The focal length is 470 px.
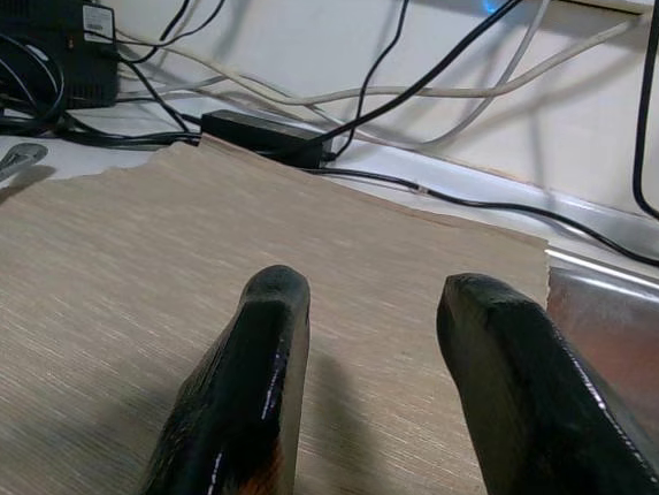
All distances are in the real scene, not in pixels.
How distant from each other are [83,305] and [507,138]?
0.415m

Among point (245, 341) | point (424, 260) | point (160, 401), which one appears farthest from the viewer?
point (424, 260)

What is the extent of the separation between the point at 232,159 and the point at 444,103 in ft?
0.729

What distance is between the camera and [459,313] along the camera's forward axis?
0.301 feet

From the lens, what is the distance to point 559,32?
1.363ft

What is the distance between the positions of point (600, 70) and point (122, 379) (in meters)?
0.462

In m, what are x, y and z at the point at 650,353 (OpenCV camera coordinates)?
(0.275, 0.091, 0.381)

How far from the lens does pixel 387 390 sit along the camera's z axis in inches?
7.44

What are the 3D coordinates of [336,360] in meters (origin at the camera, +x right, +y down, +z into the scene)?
(0.003, 0.050, 0.202)

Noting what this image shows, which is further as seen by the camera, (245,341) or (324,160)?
(324,160)

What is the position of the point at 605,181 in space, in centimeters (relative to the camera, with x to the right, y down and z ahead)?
(27.7, -6.6, 44.9)

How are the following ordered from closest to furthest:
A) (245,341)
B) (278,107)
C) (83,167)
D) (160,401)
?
1. (245,341)
2. (160,401)
3. (83,167)
4. (278,107)

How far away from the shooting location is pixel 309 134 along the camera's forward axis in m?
0.492

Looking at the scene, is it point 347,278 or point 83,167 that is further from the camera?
point 83,167

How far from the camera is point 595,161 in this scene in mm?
446

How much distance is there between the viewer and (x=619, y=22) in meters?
0.394

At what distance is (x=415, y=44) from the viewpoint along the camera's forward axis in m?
0.460

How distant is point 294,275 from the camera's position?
98 mm

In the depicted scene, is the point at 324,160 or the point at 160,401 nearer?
the point at 160,401

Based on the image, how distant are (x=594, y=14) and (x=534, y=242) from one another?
0.215m

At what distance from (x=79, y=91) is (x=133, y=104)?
2.73 inches

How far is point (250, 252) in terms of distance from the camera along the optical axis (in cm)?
28.0

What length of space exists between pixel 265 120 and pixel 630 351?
426 millimetres
